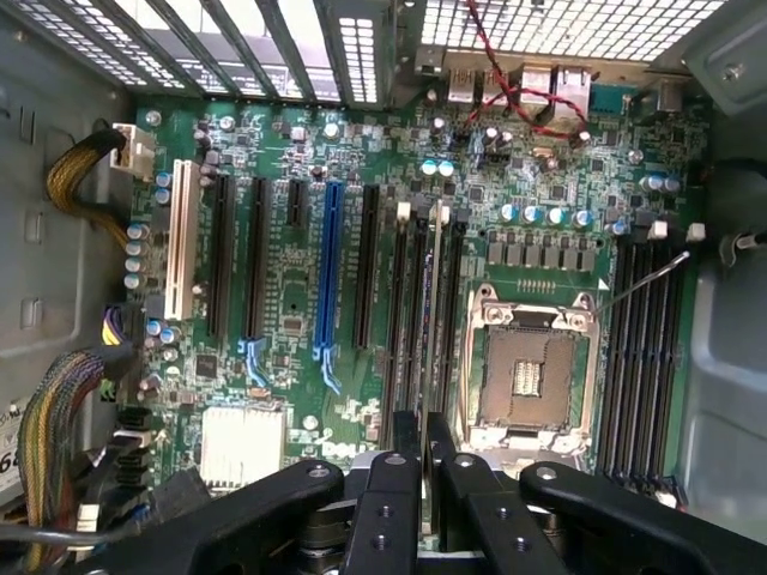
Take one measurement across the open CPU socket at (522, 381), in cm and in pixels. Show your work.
True span ~ 6.4 cm
Opposite edges: (482, 379), (594, 387)
Span in the image = sqrt((594 - 482)**2 + (387 - 379)**2) = 112 px
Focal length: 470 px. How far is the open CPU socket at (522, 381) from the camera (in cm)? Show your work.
Depth = focal length * true span / span in the image = 470 * 6.4 / 112 = 26.9 cm
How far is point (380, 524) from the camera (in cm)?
8.2
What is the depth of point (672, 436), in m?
0.267
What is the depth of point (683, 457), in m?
0.263
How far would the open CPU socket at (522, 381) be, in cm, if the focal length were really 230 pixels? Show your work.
Depth = focal length * true span / span in the image = 230 * 6.4 / 112 = 13.1 cm
